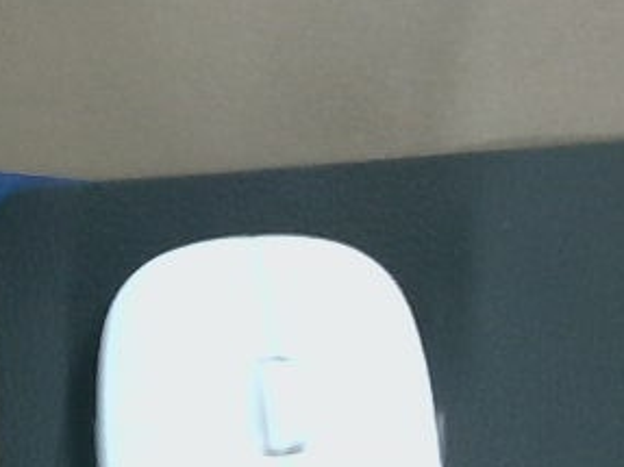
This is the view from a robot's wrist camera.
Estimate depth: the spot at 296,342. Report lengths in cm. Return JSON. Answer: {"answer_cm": 17.2}
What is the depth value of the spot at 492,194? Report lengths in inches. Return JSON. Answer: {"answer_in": 7.6}
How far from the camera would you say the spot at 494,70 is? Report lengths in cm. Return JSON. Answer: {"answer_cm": 19.0}
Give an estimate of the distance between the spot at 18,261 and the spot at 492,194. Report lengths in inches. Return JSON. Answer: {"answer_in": 3.5}
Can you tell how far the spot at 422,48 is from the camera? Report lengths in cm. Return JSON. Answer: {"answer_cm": 18.8}
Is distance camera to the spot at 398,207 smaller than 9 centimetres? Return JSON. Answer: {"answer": false}
